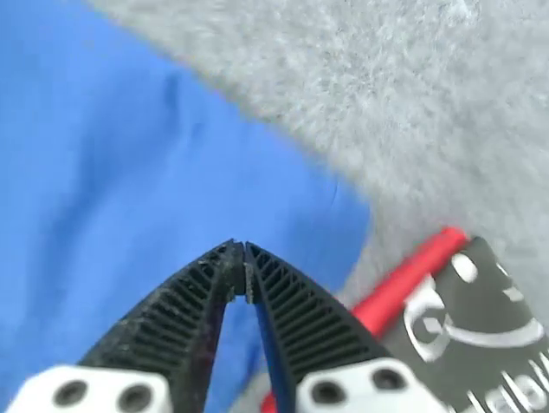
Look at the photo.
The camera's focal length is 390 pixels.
Seen from the camera, the point at (514,183) lies at a depth of 9.0 inches.
The depth of the point at (508,398) is 8.6 inches.
The camera is separated from the point at (426,196) by 8.7 inches.
The blue shirt seen at (127,188) is at a depth of 7.5 inches.
The distance from the point at (264,140) to the blue shirt seen at (127,188) is 2.8 inches.
Going straight from the point at (514,183) to the point at (459,286) covers 2.9 inches.
Relative to the camera, the point at (464,265) sits at a depth of 8.2 inches.
